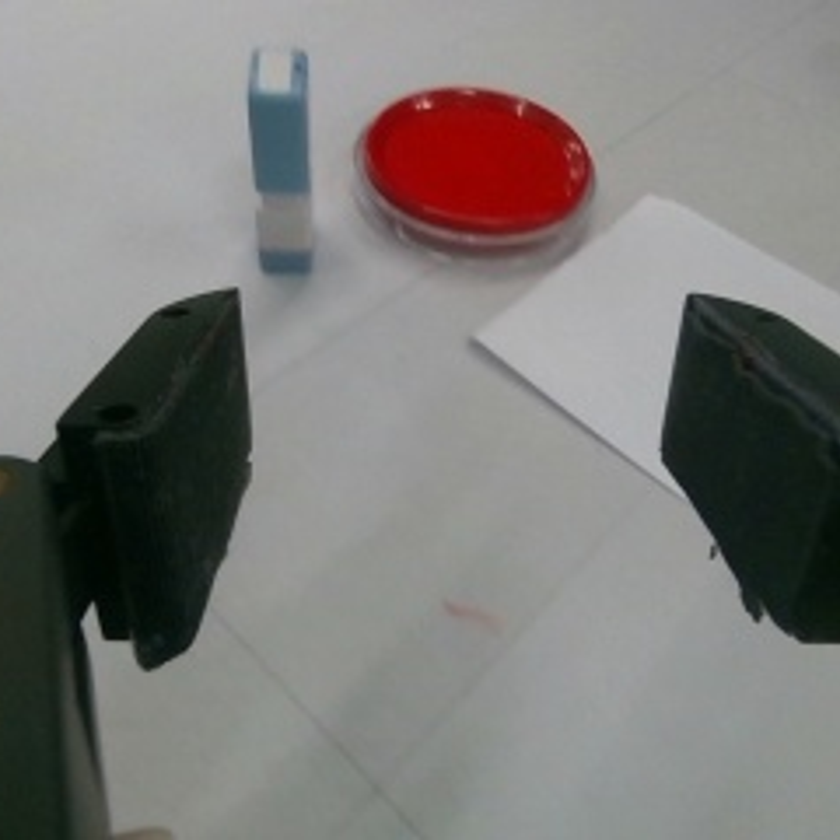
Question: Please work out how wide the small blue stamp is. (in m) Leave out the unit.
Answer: 0.014

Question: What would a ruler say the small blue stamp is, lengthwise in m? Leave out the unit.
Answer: 0.062

